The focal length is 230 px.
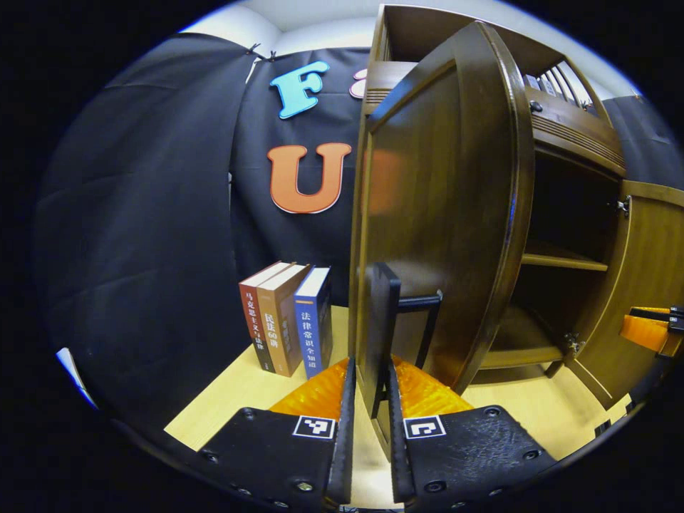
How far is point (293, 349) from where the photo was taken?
470 mm

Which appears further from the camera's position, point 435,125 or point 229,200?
point 229,200

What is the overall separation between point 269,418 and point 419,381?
79 mm

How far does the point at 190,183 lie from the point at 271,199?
288mm

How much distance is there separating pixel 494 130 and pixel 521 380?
646 mm

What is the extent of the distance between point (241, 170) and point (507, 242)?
80.7 cm

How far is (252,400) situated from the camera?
36.4 cm

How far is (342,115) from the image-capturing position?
0.602m

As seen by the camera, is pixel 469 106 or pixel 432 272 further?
pixel 432 272

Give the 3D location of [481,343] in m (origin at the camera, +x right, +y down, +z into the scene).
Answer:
(0.076, 0.056, 0.101)

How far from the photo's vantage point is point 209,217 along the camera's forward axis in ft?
2.123

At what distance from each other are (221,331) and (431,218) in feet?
2.798

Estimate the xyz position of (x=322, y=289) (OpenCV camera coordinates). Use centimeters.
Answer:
(-3.7, 6.8, 41.2)

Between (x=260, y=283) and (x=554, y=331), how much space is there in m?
0.727

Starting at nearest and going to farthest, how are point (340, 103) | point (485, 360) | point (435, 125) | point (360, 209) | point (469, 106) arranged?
point (469, 106)
point (435, 125)
point (360, 209)
point (485, 360)
point (340, 103)

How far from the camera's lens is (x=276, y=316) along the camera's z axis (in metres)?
0.389

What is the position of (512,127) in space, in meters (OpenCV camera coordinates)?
(0.072, -0.067, 0.063)

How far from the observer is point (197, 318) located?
0.640 meters

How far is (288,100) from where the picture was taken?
1.965ft

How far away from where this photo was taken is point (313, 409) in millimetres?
80

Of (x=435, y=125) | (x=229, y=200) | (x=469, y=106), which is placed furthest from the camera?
(x=229, y=200)

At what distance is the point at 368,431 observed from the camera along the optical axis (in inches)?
11.34

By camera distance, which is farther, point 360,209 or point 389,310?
point 360,209
